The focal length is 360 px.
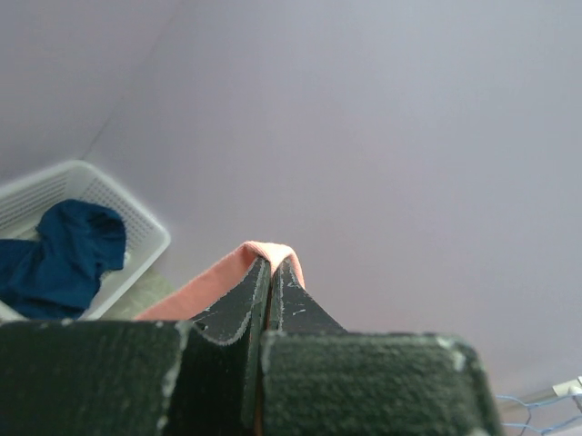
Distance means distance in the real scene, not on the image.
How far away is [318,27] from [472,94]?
26.8cm

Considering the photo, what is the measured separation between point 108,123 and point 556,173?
828 millimetres

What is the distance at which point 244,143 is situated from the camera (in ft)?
2.231

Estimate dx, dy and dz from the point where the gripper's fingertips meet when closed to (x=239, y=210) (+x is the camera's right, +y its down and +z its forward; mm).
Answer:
(-98, -39, 593)

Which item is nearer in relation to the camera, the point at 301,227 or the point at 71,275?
the point at 71,275

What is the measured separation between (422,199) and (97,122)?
2.096 ft

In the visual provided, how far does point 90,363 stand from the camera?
32 millimetres

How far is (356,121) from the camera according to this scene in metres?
0.620

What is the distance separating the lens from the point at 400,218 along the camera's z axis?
0.680 metres

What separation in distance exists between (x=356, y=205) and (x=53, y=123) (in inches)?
21.40

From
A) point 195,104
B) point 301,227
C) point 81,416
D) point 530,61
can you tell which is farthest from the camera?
point 301,227

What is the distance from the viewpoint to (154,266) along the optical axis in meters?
0.844

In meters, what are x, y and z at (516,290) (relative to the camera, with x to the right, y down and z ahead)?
(0.445, 0.138, 0.693)

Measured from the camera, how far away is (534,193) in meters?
0.606

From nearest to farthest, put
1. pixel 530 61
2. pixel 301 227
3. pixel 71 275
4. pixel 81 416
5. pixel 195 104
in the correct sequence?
pixel 81 416 < pixel 530 61 < pixel 71 275 < pixel 195 104 < pixel 301 227

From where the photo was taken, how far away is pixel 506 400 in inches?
31.70

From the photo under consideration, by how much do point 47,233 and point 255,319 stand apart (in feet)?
2.289

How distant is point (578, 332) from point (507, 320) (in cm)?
13.2

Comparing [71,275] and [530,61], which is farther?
[71,275]

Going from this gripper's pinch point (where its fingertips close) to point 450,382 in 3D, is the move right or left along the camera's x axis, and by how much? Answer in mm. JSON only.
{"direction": "right", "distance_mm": 20}

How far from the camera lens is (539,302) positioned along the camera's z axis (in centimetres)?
69.3

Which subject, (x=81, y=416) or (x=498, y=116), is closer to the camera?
(x=81, y=416)

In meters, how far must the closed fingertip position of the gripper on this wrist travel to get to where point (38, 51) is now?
0.468

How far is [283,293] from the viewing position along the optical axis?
0.099m

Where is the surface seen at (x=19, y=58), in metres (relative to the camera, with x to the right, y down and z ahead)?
(-0.318, -0.190, 0.414)

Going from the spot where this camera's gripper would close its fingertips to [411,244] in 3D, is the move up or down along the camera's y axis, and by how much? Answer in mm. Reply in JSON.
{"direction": "down", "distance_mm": 31}

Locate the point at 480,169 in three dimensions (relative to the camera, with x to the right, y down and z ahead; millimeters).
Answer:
(329, -88, 608)
